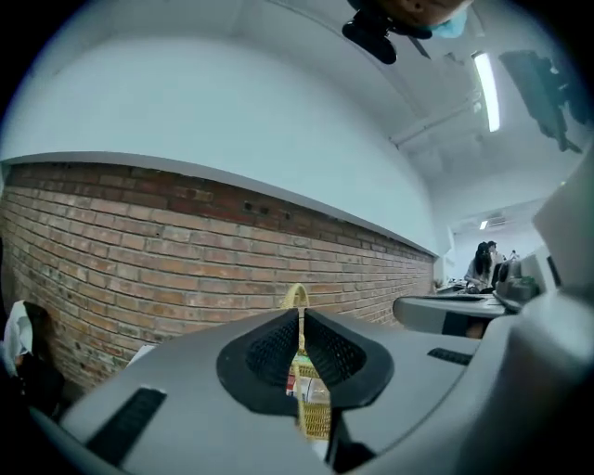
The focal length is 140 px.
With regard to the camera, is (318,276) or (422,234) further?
(422,234)

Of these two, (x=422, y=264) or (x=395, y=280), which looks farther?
(x=422, y=264)

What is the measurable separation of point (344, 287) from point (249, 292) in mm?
545

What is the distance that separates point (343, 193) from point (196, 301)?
83.6 centimetres

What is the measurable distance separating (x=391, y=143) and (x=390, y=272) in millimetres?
1588

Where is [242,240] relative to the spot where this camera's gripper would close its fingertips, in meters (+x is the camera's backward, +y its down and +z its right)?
(-0.443, -0.055, -0.245)

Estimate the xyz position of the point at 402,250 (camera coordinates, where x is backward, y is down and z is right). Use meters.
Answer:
(-1.289, 0.093, 1.065)

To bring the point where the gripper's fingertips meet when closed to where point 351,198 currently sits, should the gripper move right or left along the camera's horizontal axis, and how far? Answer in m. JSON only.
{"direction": "right", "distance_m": 0.274}

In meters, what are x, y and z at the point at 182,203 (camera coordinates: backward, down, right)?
(-0.447, -0.147, -0.462)

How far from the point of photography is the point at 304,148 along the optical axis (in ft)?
2.038

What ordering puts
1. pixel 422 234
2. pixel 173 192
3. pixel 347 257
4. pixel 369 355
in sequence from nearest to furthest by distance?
1. pixel 369 355
2. pixel 173 192
3. pixel 347 257
4. pixel 422 234

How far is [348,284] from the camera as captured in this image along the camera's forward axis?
0.818m

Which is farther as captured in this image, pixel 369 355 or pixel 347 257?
pixel 347 257

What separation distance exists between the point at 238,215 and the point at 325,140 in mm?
644

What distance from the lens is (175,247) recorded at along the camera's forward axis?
1.379 feet

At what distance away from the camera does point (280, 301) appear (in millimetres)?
596

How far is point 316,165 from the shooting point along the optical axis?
64.4 centimetres

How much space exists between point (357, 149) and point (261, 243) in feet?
3.104

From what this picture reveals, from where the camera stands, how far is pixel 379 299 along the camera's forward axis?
976 millimetres

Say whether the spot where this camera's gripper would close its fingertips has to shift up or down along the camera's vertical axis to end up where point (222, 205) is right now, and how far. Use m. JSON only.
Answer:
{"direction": "up", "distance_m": 0.200}

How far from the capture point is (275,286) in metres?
0.595

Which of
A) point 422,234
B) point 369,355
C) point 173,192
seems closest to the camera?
point 369,355

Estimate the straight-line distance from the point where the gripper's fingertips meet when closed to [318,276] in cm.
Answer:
62.6

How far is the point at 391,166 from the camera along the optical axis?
1.181 meters

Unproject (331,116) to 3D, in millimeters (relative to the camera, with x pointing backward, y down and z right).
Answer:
(-802, -897, 224)

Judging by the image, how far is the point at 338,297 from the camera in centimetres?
76.4

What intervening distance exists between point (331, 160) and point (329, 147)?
8.6 centimetres
